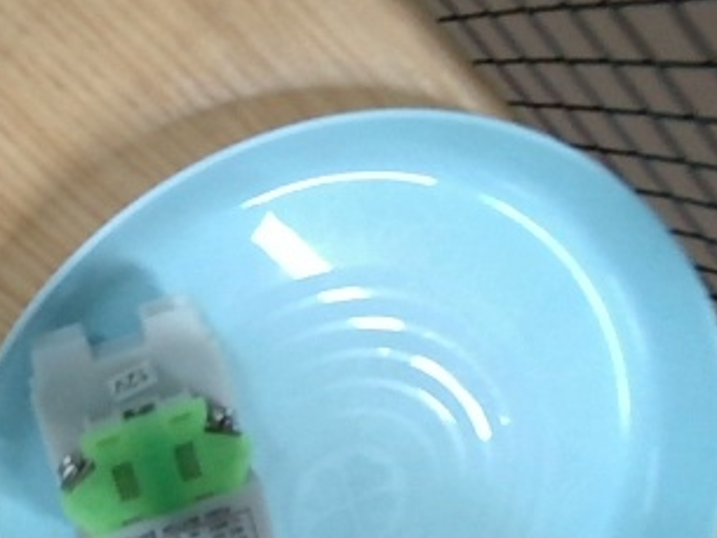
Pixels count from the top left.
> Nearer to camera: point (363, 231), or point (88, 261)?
point (88, 261)
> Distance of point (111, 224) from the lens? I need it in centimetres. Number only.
16.1
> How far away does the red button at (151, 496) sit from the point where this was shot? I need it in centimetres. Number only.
16.1
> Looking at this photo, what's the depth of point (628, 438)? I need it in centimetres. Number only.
23.5
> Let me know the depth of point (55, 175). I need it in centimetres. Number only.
17.6
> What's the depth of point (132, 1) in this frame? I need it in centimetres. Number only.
17.4
